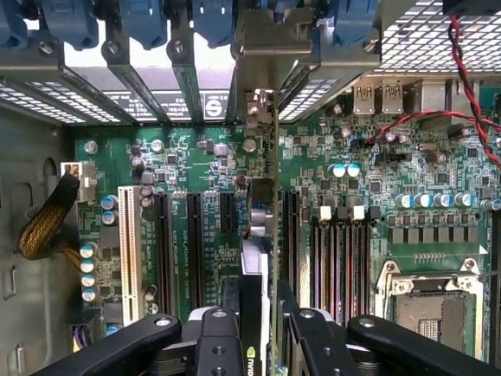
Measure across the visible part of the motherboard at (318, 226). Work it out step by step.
Real size ≈ 27.8 cm
Edge pixels: (77, 209), (496, 240)
Size in pixels = √((496 − 77)² + (240 − 209)²) = 420 px
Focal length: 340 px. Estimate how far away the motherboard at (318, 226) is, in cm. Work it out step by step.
Distance = focal length × real size ÷ size in pixels = 340 × 27.8 ÷ 420 = 22.5 cm
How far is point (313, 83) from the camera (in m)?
0.128
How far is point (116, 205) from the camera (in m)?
0.214
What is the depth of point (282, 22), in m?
0.104
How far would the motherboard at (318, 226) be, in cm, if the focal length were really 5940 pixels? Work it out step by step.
Distance = focal length × real size ÷ size in pixels = 5940 × 27.8 ÷ 420 = 393.2 cm
